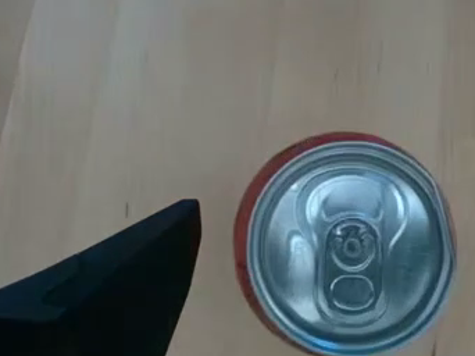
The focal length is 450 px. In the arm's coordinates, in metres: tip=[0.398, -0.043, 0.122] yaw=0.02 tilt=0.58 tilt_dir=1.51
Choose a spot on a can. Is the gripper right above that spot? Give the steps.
Can: pixel (346, 246)
Spot straight below the gripper: (346, 218)
Gap right in the image ≈ 0.000 m
Gap up in the image ≈ -0.007 m
Image right, in the arm's axes = (cos(yaw), sin(yaw)) = (cos(0.02), sin(0.02)) = (1.000, 0.020)
Image up, in the arm's axes = (-sin(yaw), cos(yaw)) = (-0.020, 1.000)
Move = gap right × image right + gap up × image up = 0.000 × (1.000, 0.020) + (-0.007) × (-0.020, 1.000) = (0.000, -0.007) m
Target = tip + move = (0.398, -0.043) + (0.000, -0.007) = (0.398, -0.050) m
Distance to move = √(0.000² + (-0.007)²) = 0.007 m
Lined up (within 0.02 m)? 0.007 < 0.02, so yes
